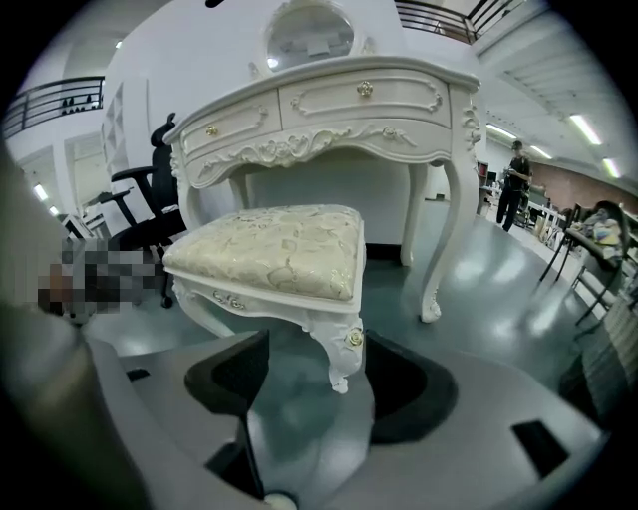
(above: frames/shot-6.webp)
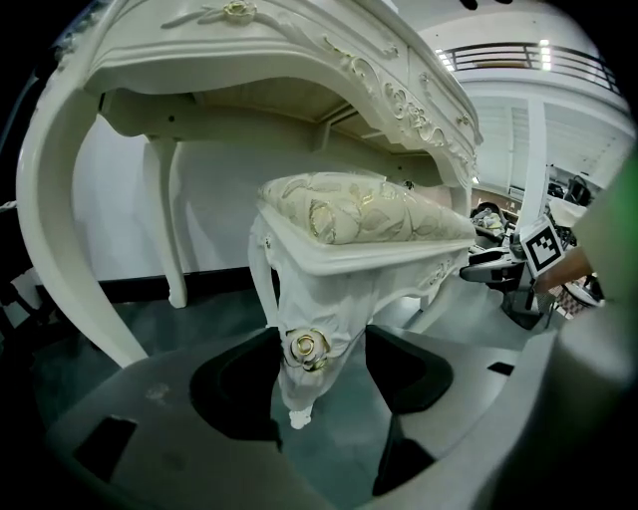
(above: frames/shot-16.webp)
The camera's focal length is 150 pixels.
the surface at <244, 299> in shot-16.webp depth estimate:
0.541 m
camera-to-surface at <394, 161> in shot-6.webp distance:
0.274 m
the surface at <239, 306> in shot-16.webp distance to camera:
0.501 m
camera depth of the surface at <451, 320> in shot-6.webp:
0.465 m
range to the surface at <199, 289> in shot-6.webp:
0.210 m
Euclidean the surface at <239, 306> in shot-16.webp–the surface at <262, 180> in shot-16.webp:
0.458 m
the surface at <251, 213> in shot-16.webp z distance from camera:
0.493 m
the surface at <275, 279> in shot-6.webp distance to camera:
0.145 m
